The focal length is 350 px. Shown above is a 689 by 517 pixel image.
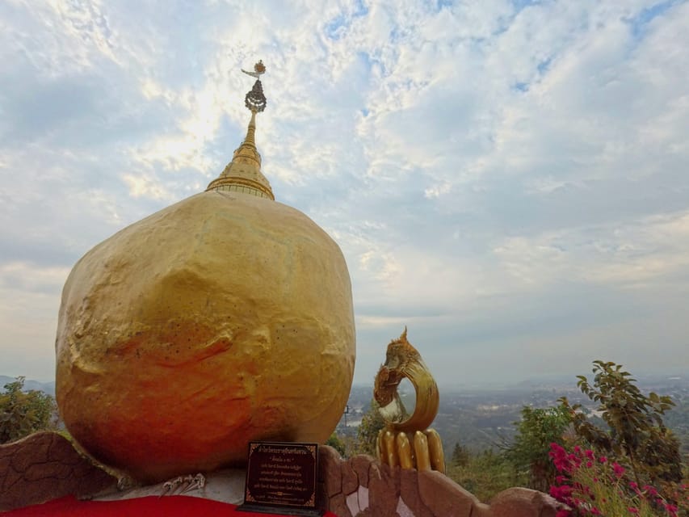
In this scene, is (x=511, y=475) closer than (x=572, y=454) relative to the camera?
No

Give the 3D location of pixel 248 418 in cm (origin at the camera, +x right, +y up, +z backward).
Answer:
(-86, -143, -314)

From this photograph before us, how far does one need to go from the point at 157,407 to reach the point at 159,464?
72 cm

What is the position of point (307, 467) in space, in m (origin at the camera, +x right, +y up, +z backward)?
(-0.34, -1.91, -3.20)

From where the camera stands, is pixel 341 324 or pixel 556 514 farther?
pixel 341 324

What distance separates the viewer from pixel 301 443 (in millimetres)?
3297

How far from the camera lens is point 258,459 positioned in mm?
3217

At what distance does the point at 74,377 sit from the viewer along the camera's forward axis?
3.22 meters

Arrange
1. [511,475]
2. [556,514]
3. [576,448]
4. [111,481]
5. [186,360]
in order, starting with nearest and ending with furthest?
[556,514] < [576,448] < [186,360] < [111,481] < [511,475]

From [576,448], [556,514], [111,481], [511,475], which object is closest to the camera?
[556,514]

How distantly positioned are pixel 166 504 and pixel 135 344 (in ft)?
4.80

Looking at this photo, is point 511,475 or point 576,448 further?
point 511,475

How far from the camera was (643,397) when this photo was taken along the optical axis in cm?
432

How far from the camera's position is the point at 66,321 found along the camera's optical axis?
141 inches

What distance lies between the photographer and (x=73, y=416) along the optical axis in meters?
3.28

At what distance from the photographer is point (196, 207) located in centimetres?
372

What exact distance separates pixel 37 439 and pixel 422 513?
4.23 metres

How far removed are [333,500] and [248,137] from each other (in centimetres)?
634

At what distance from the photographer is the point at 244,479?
3479 millimetres

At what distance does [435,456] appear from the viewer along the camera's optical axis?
2949mm

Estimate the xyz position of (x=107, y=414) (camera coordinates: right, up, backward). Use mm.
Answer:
(-2073, -1369, -3072)

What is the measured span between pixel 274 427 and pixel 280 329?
931 mm

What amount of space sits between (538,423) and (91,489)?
7.92 m
